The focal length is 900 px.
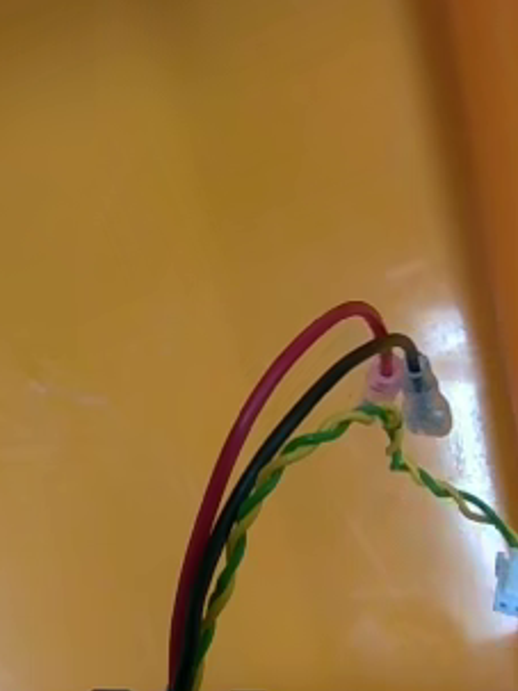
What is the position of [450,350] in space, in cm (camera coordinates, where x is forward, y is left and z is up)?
(28.0, -5.8, -0.1)

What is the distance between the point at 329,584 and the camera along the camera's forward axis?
1.019ft

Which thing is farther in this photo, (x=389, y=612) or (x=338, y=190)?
(x=389, y=612)

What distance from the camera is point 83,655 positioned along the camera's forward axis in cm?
32.3

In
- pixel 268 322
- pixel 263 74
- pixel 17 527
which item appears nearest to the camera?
pixel 263 74

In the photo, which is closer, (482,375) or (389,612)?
(482,375)

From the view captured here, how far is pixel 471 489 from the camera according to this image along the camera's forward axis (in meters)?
0.297

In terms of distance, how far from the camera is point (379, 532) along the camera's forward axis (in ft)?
0.995

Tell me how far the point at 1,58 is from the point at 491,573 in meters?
0.225

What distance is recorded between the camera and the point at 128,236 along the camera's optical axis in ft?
0.878

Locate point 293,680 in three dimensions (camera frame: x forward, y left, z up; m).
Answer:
(0.325, -0.011, -0.117)

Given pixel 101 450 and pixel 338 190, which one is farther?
pixel 101 450

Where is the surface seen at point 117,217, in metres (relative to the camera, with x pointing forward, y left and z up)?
(0.266, 0.042, 0.038)

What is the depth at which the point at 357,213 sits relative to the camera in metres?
0.265

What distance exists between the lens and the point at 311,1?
24.4 centimetres

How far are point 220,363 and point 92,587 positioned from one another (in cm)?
9.4

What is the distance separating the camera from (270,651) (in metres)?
0.320

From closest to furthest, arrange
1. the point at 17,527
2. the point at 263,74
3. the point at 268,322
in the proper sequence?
the point at 263,74 < the point at 268,322 < the point at 17,527

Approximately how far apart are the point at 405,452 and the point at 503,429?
3.1 cm

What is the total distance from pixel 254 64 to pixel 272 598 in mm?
176

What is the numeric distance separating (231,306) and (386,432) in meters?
0.061

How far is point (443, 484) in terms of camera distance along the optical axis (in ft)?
0.965

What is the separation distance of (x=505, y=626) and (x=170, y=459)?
0.127 metres
